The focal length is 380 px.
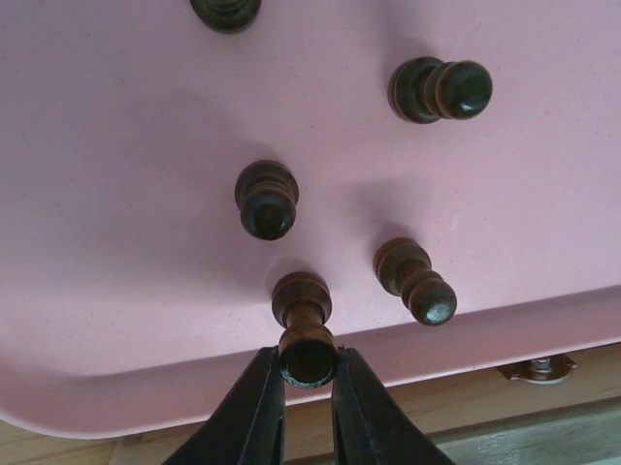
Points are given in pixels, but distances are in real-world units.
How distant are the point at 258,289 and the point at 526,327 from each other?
0.086 metres

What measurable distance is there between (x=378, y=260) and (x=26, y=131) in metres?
0.093

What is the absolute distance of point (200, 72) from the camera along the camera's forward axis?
87 mm

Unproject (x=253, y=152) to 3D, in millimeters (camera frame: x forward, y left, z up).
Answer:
(95, 13, 21)

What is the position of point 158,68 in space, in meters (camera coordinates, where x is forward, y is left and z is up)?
(0.086, 0.034, 0.038)

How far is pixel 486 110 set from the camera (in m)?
0.100

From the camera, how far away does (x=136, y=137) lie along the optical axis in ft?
0.296

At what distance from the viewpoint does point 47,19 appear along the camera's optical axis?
0.080m

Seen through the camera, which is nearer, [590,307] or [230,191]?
[230,191]

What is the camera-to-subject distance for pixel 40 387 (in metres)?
0.105

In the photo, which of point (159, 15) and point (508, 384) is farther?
point (508, 384)

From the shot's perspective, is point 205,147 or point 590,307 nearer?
point 205,147

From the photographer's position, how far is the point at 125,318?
106 millimetres

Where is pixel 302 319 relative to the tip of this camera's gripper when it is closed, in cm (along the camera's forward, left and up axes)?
(0.2, 0.2, 1.3)

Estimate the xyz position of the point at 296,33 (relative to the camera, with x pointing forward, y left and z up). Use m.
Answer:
(0.088, 0.002, 0.047)

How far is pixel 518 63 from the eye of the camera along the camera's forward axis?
97 mm

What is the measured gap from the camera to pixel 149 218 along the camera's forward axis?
9.7 centimetres

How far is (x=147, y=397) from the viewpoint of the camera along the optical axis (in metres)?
0.109

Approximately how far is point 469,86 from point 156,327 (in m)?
0.099

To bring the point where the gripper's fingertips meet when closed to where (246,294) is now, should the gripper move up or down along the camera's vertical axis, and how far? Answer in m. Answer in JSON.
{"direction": "up", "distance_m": 0.017}

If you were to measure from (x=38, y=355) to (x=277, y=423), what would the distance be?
0.075 metres

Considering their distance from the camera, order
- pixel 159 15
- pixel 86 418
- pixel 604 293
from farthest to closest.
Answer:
pixel 604 293 → pixel 86 418 → pixel 159 15

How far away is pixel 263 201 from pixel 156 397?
0.240 feet

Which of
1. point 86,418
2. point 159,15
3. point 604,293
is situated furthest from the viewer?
point 604,293

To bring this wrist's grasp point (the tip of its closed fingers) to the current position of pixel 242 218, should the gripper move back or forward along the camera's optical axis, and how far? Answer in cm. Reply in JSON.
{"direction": "back", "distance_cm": 1.8}

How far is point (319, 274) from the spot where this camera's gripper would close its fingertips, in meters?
0.027

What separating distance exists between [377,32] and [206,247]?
0.227 feet
